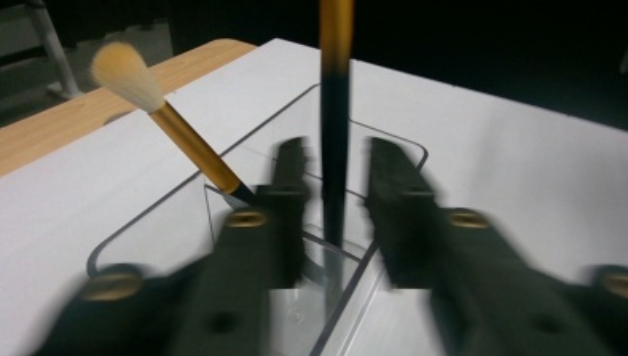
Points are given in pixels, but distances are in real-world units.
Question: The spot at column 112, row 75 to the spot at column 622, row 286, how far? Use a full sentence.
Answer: Going straight from the spot at column 112, row 75 to the spot at column 622, row 286 covers 4.5 inches.

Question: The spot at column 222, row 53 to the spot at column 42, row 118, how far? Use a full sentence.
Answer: Going straight from the spot at column 222, row 53 to the spot at column 42, row 118 covers 9.4 inches.

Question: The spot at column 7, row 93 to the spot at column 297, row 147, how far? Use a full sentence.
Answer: Going straight from the spot at column 7, row 93 to the spot at column 297, row 147 covers 79.9 inches.

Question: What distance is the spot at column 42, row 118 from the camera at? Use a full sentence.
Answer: The z-distance from the camera to the spot at column 42, row 118 is 13.1 inches.

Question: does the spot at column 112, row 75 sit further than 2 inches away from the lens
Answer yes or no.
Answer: Yes

